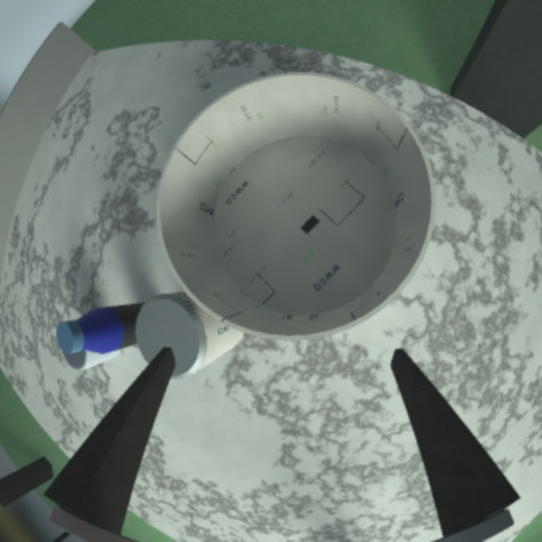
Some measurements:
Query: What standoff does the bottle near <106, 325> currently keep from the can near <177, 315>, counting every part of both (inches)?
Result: 1.3
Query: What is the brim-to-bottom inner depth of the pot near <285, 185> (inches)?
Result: 4.3
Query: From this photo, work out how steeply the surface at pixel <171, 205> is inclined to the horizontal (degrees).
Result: 90
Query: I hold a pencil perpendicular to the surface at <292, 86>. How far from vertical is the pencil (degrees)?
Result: 90
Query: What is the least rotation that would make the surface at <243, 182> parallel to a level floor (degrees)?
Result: 0
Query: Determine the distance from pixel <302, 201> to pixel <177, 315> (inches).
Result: 7.1
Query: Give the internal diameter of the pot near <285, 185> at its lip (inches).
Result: 8.2
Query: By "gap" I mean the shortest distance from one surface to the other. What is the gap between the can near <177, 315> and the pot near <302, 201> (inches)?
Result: 0.3
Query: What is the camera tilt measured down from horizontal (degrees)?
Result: 77
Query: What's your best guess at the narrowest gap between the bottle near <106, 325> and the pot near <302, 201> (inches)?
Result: 3.8
